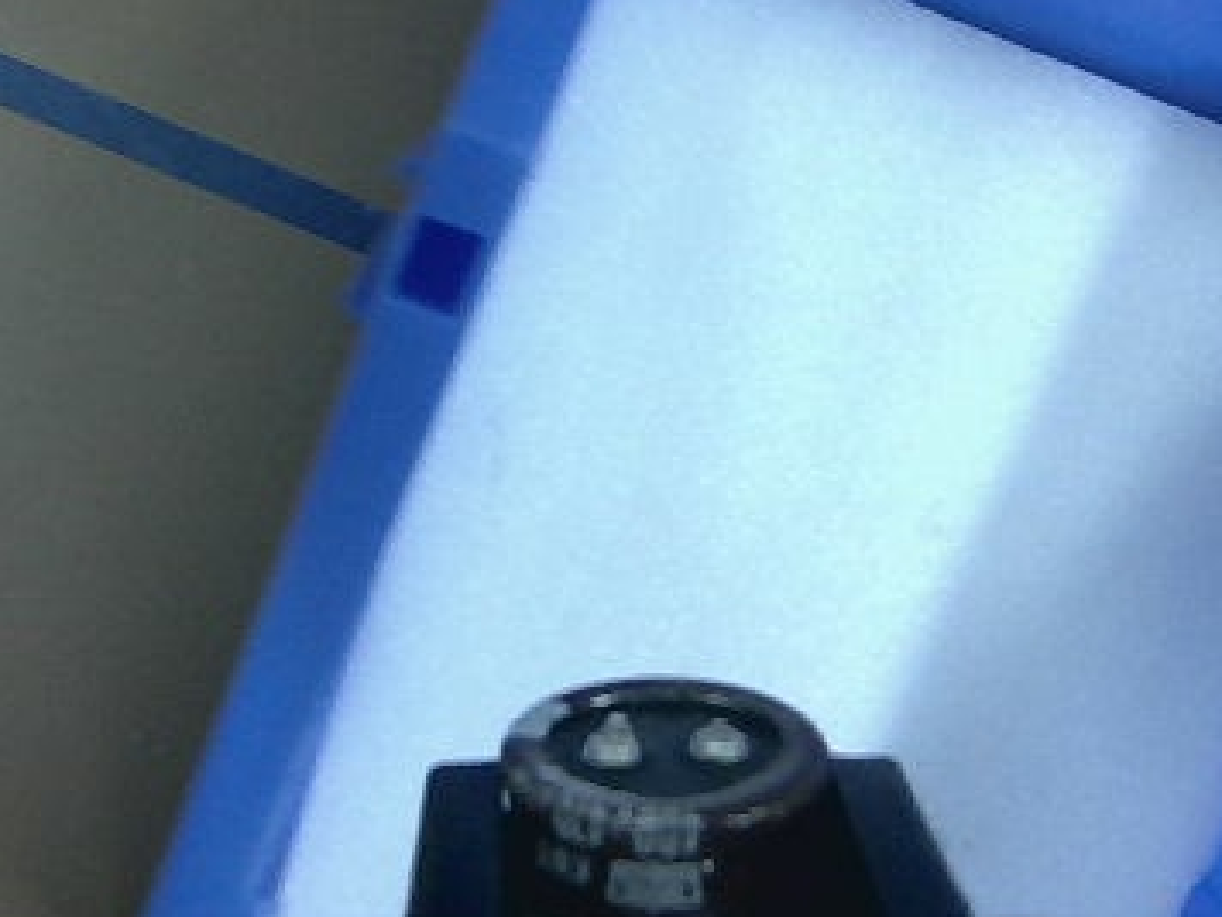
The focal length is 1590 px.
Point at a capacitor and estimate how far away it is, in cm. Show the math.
Location: (660, 798)
Opposite edges: (502, 886), (808, 886)
Apparent size = 808 - 502 = 306 px
True size ≈ 2.6 cm
Depth = focal length · true size / apparent size = 1590 · 2.6 / 306 = 13.5 cm
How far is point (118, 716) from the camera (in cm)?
35.0
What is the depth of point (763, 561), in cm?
34.0
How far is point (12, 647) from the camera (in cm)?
34.7
